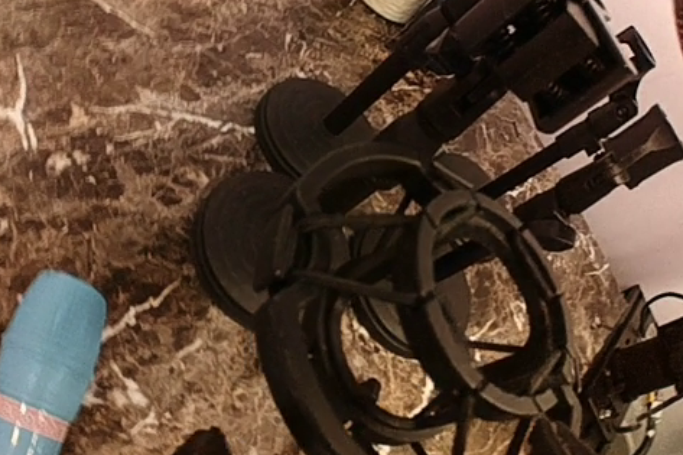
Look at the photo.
Q: Q: lateral offset of the microphone at column 51, row 344 from the end effector's fingertips.
a: left: 13.3 centimeters b: right: 13.3 centimeters
A: a
Q: tcp to the microphone at column 51, row 344 along the approach axis, how far
a: 3.5 centimeters b: 6.5 centimeters
A: b
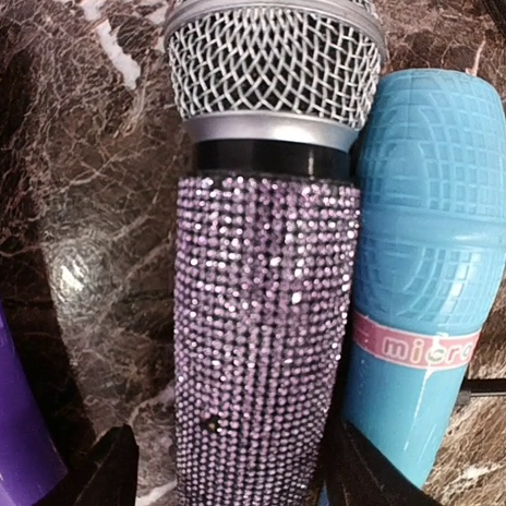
Q: Q: lateral offset of the sparkly microphone at column 277, row 61 from the end effector's fingertips. [centimeters]
A: right: 0.7 centimeters
Q: tcp to the sparkly microphone at column 277, row 61 along the approach axis, how far
[centimeters]
A: 0.7 centimeters
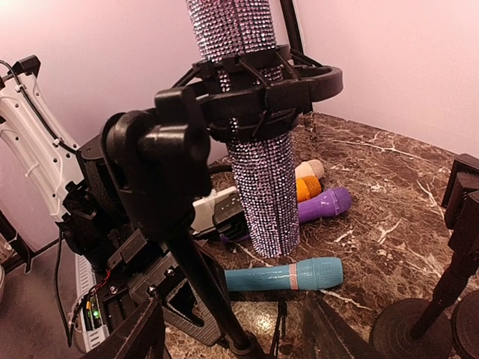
Q: Q: lateral offset of the sparkly microphone at column 230, row 28 from the end effector's fingertips. [centimeters]
A: left: 0.2 centimeters
Q: tcp to the sparkly microphone at column 230, row 28 along the approach axis, how far
a: 12.9 centimeters b: 5.9 centimeters c: 2.7 centimeters
A: b
